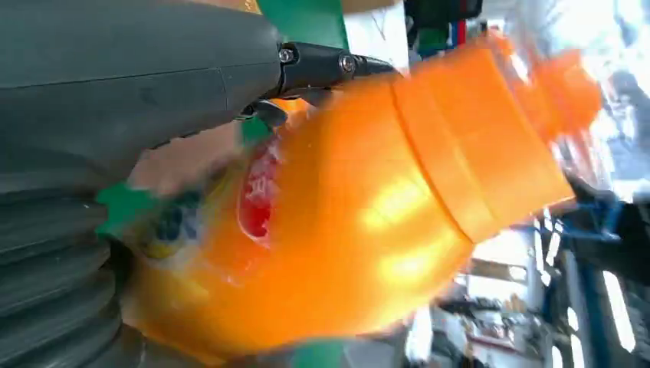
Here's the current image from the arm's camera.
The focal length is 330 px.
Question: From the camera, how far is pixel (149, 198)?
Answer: 32.4cm

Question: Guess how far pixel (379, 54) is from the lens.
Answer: 87.5cm

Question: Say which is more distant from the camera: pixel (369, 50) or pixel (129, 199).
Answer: pixel (369, 50)

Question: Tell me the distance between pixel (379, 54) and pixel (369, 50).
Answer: 7.7cm

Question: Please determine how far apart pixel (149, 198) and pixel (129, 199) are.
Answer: 1.8cm

